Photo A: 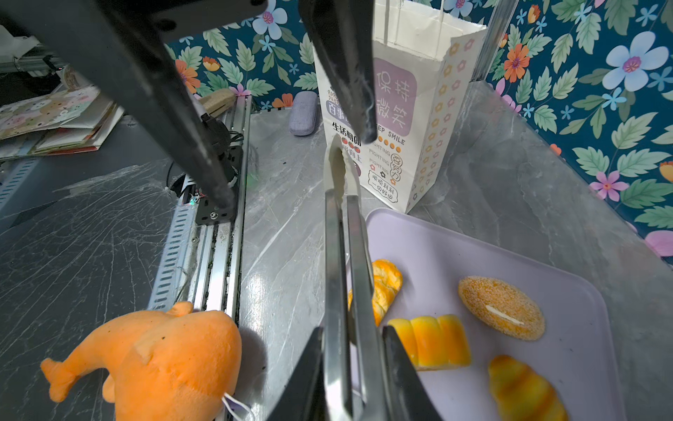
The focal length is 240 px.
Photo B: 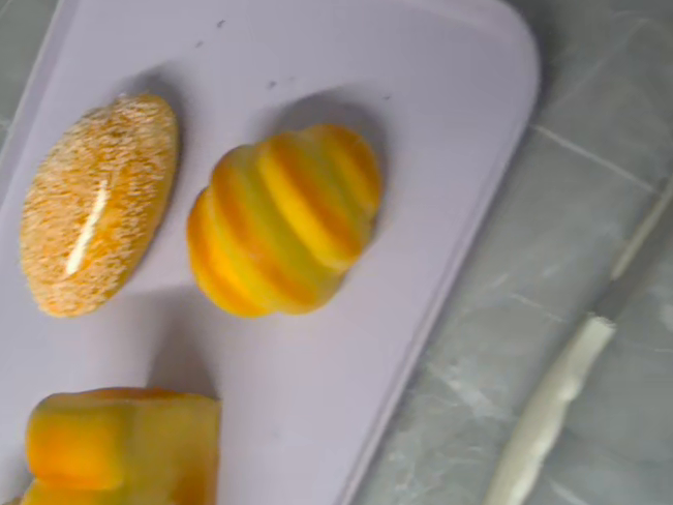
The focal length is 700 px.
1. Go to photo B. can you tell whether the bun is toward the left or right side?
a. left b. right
a. left
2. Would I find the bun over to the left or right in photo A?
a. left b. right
b. right
